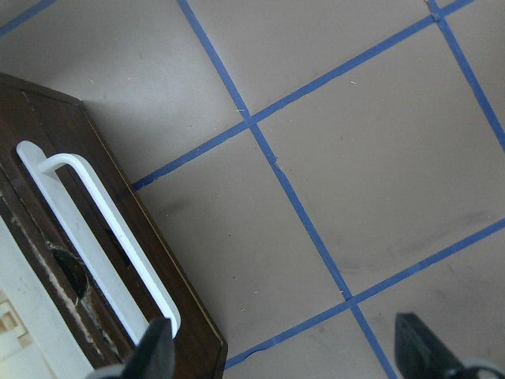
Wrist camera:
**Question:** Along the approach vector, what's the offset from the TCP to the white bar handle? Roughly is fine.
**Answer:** Roughly 11 centimeters

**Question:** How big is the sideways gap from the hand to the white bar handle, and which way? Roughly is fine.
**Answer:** Left by 17 centimeters

